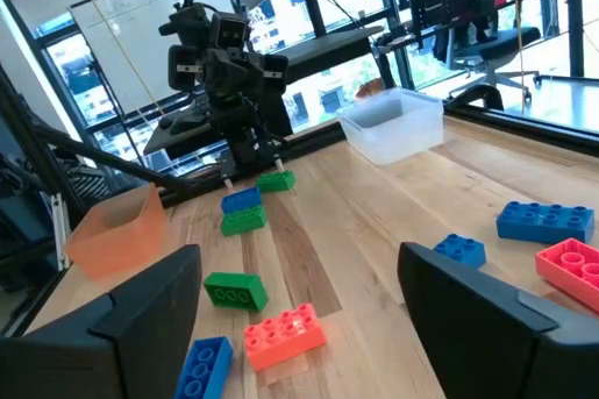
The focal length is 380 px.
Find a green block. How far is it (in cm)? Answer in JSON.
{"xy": [235, 290], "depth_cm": 38.2}
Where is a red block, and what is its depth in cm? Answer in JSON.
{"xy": [287, 334], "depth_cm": 31.1}
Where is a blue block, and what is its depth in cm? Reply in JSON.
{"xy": [535, 222], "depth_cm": 32.4}
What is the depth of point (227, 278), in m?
0.396
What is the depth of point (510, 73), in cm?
309.0
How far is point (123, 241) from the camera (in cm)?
55.8
